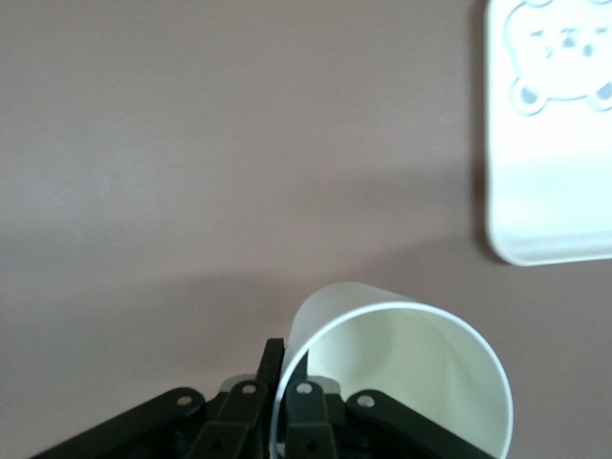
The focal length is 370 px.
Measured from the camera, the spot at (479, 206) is 11.6 in away.
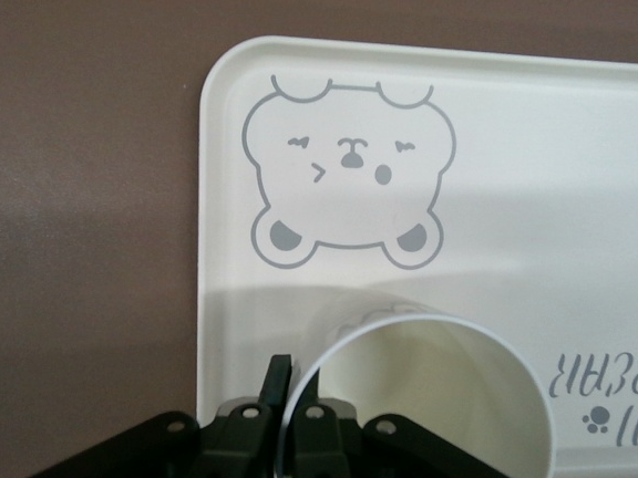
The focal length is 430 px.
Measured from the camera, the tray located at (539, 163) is 8.6 in away.
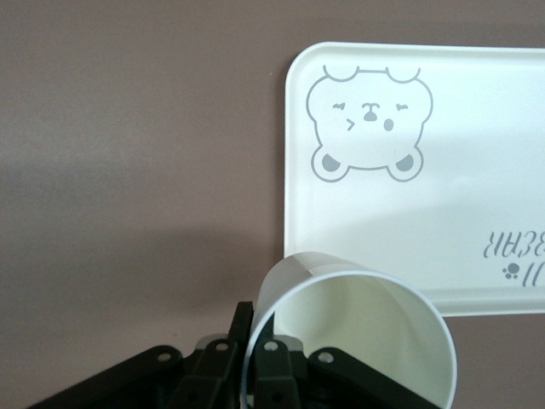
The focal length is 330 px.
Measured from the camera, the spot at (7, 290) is 10.4 in away.
